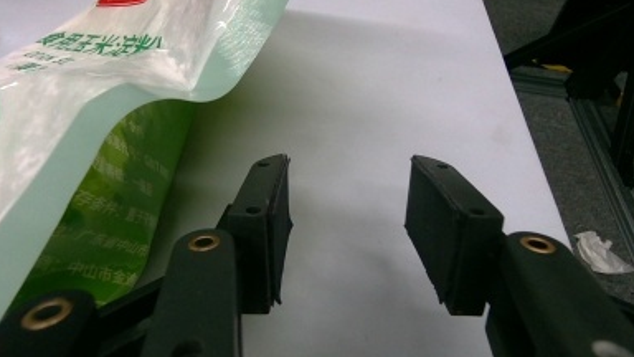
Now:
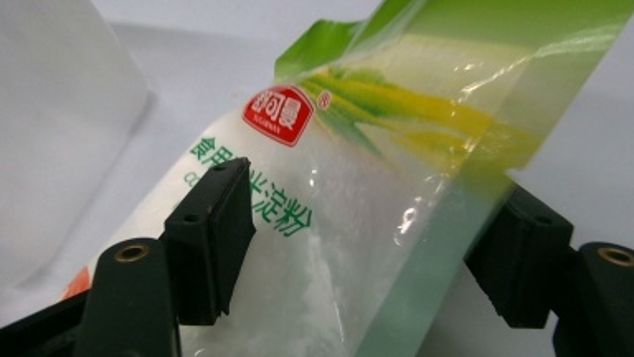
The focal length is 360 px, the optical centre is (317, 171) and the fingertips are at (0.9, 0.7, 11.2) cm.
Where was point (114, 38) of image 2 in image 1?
out of view
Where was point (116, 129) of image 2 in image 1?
out of view
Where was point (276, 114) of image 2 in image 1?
out of view
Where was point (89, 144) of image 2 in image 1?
out of view
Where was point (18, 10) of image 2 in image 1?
out of view
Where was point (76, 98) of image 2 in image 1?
out of view
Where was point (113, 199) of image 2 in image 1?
out of view
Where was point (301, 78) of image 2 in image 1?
out of view
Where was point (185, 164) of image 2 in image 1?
[28, 49]
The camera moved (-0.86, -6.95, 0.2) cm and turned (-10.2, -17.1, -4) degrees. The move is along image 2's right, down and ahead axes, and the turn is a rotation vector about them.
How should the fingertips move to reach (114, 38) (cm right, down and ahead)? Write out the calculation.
Match in image 1: out of view, so can't triangulate
Depth: about 17.1 cm
Right of the camera = (x - centre x) * depth / focal length = (114 - 317) * 17.1 / 360 = -9.6 cm
Down from the camera = (y - centre y) * depth / focal length = (38 - 171) * 17.1 / 360 = -6.3 cm
Offset = (right, down, depth) - fingertips = (-9.6, -6.3, 17.1) - (0.9, 0.7, 11.2) = (-10.5, -7.0, 5.9) cm
Would the fingertips close on that exact spot? no
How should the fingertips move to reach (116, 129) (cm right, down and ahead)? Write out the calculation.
Match in image 1: out of view, so can't triangulate
Depth: about 18.4 cm
Right of the camera = (x - centre x) * depth / focal length = (116 - 317) * 18.4 / 360 = -10.3 cm
Down from the camera = (y - centre y) * depth / focal length = (129 - 171) * 18.4 / 360 = -2.1 cm
Offset = (right, down, depth) - fingertips = (-10.3, -2.1, 18.4) - (0.9, 0.7, 11.2) = (-11.2, -2.8, 7.2) cm
Would the fingertips close on that exact spot? no
